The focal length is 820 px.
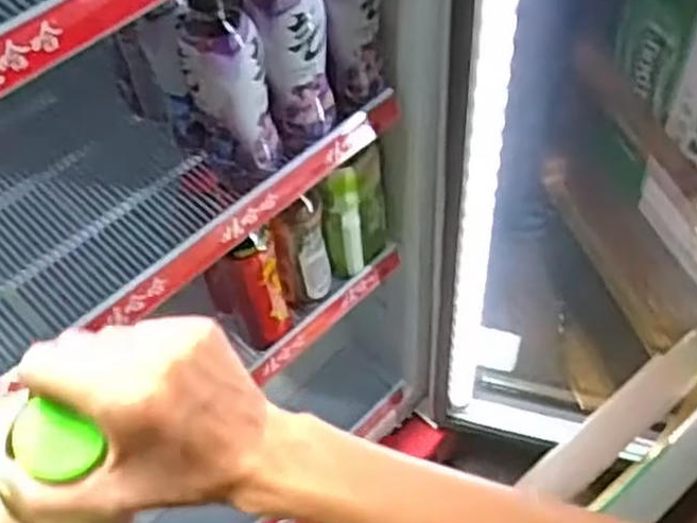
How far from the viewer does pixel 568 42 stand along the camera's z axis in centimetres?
138.3

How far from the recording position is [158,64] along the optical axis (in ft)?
2.26

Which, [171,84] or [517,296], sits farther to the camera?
[517,296]

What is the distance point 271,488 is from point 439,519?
8.0cm

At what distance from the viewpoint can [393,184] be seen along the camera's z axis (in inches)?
37.10

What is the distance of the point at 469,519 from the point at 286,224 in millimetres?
510

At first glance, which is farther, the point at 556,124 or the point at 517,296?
the point at 517,296

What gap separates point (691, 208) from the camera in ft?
3.17

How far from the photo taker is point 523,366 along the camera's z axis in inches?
66.81

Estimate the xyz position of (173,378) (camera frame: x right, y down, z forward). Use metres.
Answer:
(-0.077, 0.051, 0.365)

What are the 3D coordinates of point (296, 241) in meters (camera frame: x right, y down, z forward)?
(-0.055, -0.022, 0.876)

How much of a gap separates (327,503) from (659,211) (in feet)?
2.94

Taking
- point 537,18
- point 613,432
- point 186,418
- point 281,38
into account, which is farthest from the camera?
point 537,18

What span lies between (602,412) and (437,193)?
0.28 m

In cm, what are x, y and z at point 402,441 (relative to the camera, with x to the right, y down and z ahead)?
(8.9, 29.5, 133.7)

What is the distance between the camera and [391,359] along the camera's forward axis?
1286 mm

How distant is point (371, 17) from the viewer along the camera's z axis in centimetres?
72.2

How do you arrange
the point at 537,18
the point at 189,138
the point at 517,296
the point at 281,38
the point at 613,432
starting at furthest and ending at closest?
the point at 517,296, the point at 537,18, the point at 613,432, the point at 189,138, the point at 281,38

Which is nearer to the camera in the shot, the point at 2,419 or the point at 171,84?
the point at 2,419

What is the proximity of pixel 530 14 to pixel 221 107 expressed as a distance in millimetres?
907

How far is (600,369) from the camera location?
1548 mm

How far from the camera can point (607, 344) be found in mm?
1547

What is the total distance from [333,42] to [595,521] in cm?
49.9
